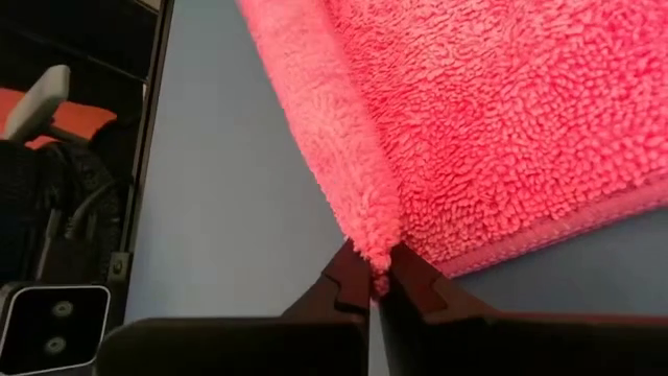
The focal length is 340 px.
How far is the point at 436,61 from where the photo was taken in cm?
11.2

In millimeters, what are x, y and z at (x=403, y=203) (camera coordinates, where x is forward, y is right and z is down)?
(110, 22, 4)

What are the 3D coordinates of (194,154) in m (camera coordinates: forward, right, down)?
(0.174, -0.072, -0.018)

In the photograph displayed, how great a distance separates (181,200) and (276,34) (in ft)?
0.310

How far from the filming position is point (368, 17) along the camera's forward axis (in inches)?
5.14

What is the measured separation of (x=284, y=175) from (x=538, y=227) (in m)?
0.091

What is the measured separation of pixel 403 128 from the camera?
0.114m

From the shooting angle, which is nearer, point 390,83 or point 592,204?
point 592,204

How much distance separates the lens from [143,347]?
0.113 ft

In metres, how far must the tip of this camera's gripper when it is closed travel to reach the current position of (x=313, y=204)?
0.030

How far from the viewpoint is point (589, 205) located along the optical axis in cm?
8.3

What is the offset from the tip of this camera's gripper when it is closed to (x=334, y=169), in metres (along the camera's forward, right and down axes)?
(0.004, -0.010, -0.025)

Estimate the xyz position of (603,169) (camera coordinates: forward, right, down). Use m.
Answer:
(0.082, 0.067, -0.005)

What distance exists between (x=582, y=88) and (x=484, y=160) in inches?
1.18

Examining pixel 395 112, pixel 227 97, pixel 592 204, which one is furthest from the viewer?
pixel 227 97

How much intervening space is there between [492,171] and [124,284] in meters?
0.201

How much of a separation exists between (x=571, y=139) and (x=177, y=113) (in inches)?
7.20

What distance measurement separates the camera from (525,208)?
0.091 metres

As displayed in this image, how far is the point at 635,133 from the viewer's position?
8.1cm

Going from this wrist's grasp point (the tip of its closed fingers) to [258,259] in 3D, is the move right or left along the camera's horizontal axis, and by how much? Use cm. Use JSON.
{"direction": "left", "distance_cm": 4.2}

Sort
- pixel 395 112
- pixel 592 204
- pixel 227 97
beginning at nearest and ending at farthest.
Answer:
pixel 592 204
pixel 395 112
pixel 227 97

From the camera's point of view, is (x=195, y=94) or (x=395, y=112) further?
(x=195, y=94)

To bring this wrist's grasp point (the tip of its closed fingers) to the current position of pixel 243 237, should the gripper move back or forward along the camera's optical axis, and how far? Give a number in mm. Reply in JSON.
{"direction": "forward", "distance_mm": 36}

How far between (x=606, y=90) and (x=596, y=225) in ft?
0.114

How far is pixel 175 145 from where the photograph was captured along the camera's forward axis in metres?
0.184

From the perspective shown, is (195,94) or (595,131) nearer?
(595,131)

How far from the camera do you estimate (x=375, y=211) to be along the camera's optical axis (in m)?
0.104
